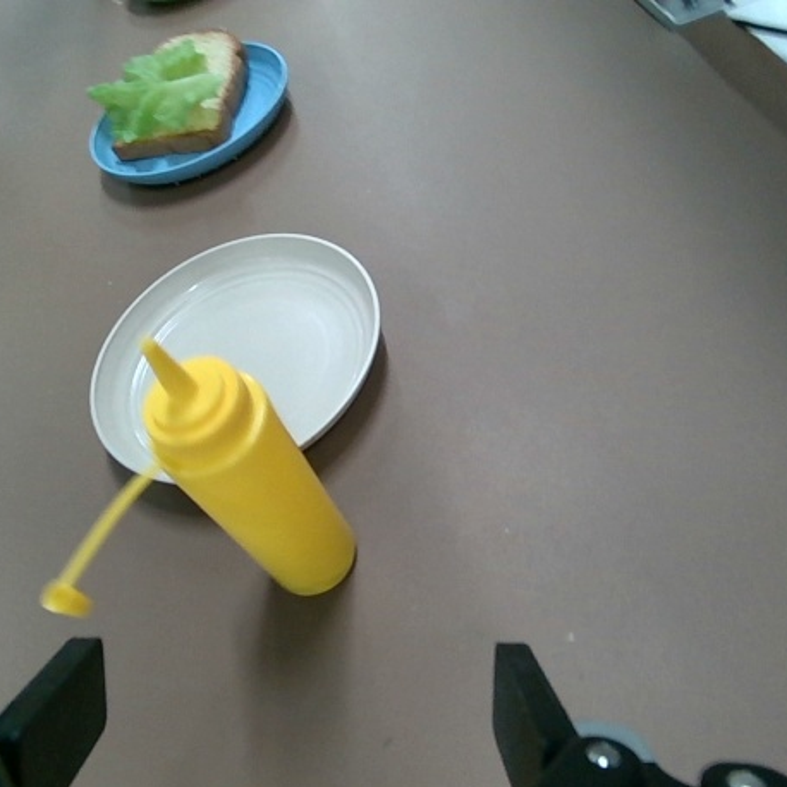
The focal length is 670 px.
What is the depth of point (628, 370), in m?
0.362
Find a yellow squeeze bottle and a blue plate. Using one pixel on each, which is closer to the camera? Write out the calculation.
Yellow squeeze bottle: at (220, 439), depth: about 22.5 cm
Blue plate: at (267, 69), depth: about 62.5 cm
Compare the depths: 22.5 < 62.5
Closer to the camera: yellow squeeze bottle
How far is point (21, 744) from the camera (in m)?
0.113
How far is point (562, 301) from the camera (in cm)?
40.1
